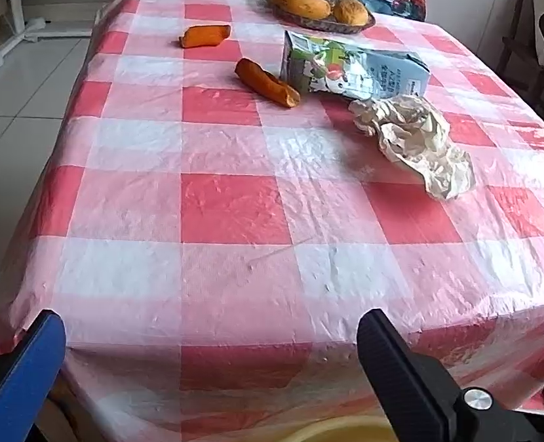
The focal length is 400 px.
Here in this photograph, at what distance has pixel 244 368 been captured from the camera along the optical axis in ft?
0.555

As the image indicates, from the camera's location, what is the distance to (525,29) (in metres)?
1.224

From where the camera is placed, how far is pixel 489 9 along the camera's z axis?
1237 millimetres

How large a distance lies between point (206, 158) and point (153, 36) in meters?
0.204

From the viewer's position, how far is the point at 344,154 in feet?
0.893

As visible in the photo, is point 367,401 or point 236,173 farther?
point 367,401

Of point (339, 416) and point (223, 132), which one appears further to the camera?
point (339, 416)

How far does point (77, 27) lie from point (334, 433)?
5.199ft

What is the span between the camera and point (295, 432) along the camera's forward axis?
0.294 metres

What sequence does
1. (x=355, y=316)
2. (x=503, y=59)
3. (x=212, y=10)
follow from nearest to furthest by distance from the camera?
(x=355, y=316) < (x=212, y=10) < (x=503, y=59)

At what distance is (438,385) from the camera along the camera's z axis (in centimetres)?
7.9

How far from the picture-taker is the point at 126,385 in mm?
172

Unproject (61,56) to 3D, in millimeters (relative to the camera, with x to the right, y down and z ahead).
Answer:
(-709, -571, 1169)

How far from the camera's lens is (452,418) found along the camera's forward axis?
69 mm

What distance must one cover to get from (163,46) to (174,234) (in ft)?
0.769

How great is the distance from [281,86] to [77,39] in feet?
4.399

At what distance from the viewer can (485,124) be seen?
355mm

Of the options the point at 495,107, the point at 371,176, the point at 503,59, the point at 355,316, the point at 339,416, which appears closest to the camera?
the point at 355,316

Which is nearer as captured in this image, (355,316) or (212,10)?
(355,316)

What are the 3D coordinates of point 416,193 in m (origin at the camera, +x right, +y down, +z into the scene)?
(0.096, -0.017, 0.256)

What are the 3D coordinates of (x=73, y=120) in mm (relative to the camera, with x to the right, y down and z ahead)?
(-132, -68, 243)

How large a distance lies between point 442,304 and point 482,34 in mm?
1550

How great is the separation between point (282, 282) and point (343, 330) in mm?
36
